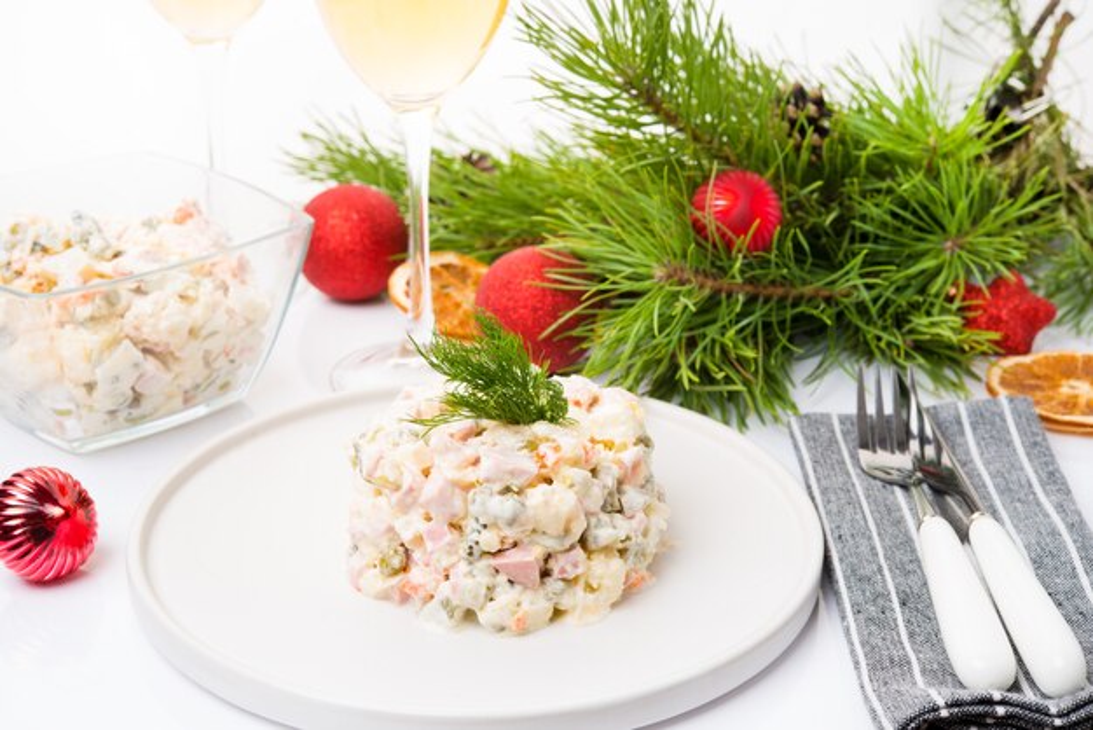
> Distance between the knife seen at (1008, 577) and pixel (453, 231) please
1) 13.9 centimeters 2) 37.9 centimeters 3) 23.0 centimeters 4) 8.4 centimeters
2)
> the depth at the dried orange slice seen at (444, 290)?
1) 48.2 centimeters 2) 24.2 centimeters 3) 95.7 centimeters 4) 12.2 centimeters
3)
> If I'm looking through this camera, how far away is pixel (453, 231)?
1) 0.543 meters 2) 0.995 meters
2)
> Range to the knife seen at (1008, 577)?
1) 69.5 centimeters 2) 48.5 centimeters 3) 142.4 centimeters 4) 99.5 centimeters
1)
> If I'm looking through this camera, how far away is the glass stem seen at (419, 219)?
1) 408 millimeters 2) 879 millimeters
2)
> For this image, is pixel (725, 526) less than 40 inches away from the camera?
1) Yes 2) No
1)
